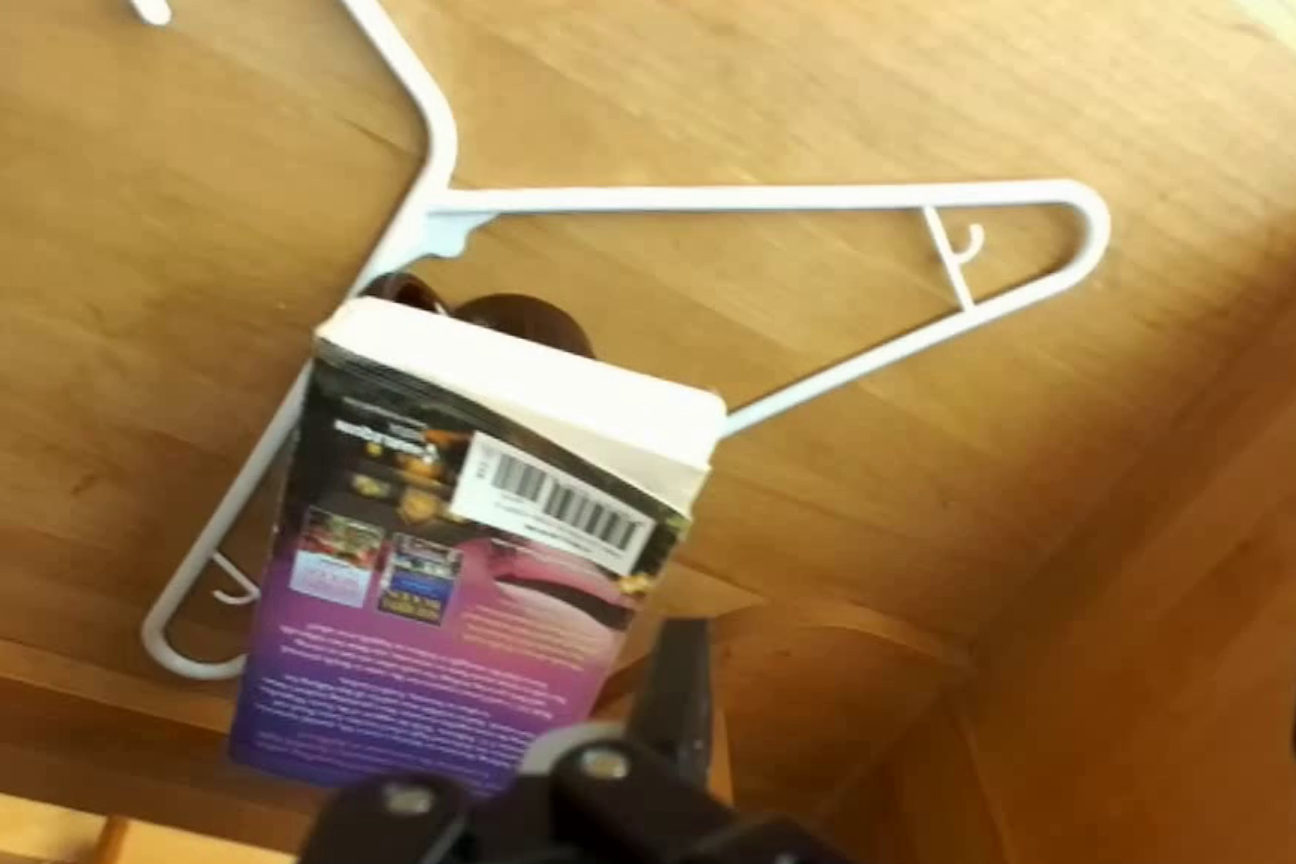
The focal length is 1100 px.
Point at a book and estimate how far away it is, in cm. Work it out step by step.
Position in the image: (457, 597)
Edge pixels: (278, 521), (632, 613)
Size in pixels = sqrt((632 - 278)^2 + (613 - 521)^2) = 366 px
Actual size ≈ 10.0 cm
Distance from the camera = focal length * actual size / size in pixels = 1100 * 10.0 / 366 = 30.1 cm
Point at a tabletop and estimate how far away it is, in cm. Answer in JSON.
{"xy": [27, 390], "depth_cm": 38.5}
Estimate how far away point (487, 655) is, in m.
0.33
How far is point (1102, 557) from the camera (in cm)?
47.2
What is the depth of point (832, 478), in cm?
45.7
